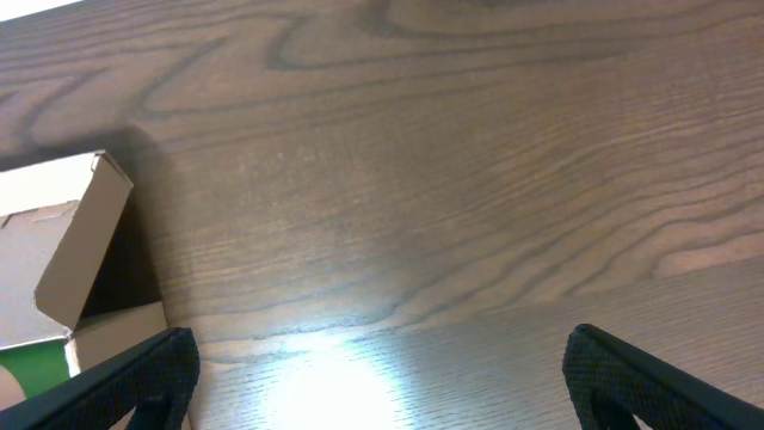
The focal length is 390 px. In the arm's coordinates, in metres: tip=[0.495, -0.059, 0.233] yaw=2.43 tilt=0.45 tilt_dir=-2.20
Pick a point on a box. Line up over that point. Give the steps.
Box: at (65, 195)
Going straight down, the gripper lands at: (391, 258)
Offset right in the picture ~ -0.268 m
Offset up in the picture ~ 0.051 m
Picture right, in the arm's axes = (cos(yaw), sin(yaw)) = (cos(2.43), sin(2.43)) = (-0.757, 0.653)
Picture up, in the arm's axes = (-sin(yaw), cos(yaw)) = (-0.653, -0.757)
Move = offset right * picture right + offset up * picture up = -0.268 * (-0.757, 0.653) + 0.051 * (-0.653, -0.757) = (0.170, -0.214) m
Goal = tip + move = (0.495, -0.059) + (0.170, -0.214) = (0.665, -0.273) m
Length of the move = sqrt(0.170**2 + (-0.214)**2) = 0.273 m
Lined up to begin with (within 0.02 m)? 0.273 >= 0.02, so no
